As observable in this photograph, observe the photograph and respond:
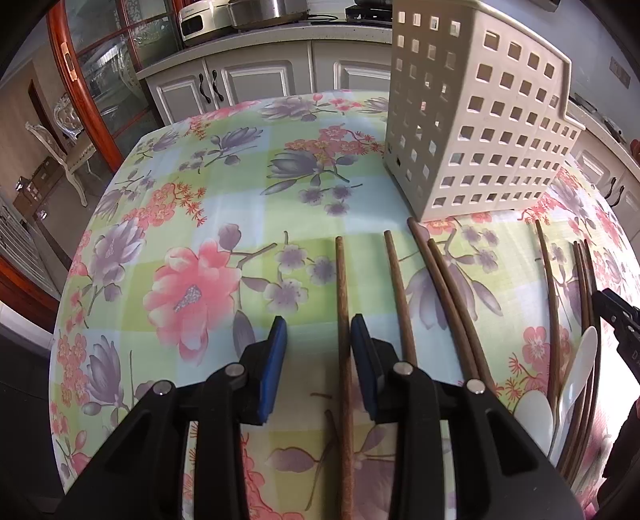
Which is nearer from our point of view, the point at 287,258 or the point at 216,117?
the point at 287,258

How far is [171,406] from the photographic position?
0.06 metres

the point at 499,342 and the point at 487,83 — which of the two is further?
the point at 499,342

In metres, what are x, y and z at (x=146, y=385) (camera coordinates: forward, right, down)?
(0.115, -0.110, 0.078)

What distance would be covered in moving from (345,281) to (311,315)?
0.03m

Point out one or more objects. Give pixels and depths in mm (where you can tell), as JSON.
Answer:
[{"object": "red-framed glass door", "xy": [100, 80]}, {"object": "white perforated utensil basket", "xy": [475, 132], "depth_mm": 98}, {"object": "chair", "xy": [51, 139]}]

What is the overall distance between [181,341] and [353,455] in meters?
0.12

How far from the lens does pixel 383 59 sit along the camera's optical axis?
0.44 m

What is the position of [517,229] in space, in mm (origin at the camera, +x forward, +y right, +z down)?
(161, 172, -30)

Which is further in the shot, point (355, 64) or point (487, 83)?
point (355, 64)

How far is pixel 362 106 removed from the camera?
271 millimetres

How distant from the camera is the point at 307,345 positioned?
128 mm

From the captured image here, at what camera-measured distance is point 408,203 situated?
17.7 cm

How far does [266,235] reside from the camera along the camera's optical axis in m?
0.17

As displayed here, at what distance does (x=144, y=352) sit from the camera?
0.13 meters

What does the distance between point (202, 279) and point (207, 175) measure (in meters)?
0.12

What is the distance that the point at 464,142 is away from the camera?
0.339ft

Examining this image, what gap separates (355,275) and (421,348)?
0.06 metres
